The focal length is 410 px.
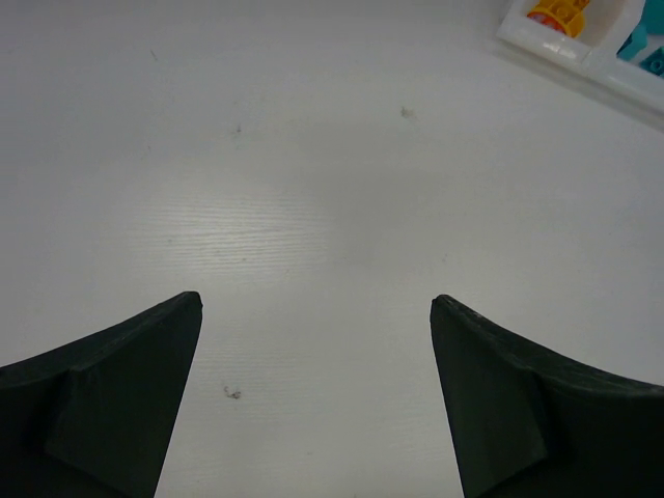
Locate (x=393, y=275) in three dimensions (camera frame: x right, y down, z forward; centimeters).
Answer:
(6.8, 2.1, 42.0)

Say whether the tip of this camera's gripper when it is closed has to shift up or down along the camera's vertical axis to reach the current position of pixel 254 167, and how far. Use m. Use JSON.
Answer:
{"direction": "up", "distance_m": 0.110}

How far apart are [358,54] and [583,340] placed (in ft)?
1.34

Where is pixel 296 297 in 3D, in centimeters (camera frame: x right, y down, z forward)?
(-3.2, 4.1, 40.3)

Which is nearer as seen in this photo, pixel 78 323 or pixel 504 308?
pixel 78 323

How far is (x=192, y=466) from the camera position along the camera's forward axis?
1.173 feet

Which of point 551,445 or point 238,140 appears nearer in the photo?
point 551,445

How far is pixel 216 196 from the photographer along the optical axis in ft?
1.37

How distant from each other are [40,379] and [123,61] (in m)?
0.47

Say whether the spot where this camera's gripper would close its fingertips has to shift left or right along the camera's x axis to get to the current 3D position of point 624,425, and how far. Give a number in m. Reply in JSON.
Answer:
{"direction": "right", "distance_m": 0.044}

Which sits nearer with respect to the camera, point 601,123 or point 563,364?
point 563,364

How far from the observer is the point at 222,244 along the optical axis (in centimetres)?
40.7

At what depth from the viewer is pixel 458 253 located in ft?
1.42

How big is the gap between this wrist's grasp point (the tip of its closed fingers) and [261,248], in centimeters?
26.9

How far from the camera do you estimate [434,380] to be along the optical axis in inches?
15.72

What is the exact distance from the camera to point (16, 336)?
0.37m

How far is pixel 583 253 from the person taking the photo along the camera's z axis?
0.45 metres

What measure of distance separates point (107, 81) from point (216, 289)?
0.850 ft

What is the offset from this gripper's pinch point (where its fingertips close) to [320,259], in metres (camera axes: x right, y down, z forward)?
(-0.003, -0.012, 0.265)

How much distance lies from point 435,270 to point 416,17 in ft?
1.05

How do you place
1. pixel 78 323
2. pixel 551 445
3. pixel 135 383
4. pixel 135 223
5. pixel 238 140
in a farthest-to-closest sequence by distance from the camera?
pixel 238 140 > pixel 135 223 > pixel 78 323 > pixel 135 383 > pixel 551 445

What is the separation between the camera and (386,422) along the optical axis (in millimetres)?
385

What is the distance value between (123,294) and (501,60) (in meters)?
0.51

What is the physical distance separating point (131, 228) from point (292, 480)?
0.28m

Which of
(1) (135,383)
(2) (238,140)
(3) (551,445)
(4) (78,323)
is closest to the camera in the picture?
(3) (551,445)

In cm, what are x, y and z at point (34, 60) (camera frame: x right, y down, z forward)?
(-31.4, -20.9, 42.9)

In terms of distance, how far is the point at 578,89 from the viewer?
1.637ft
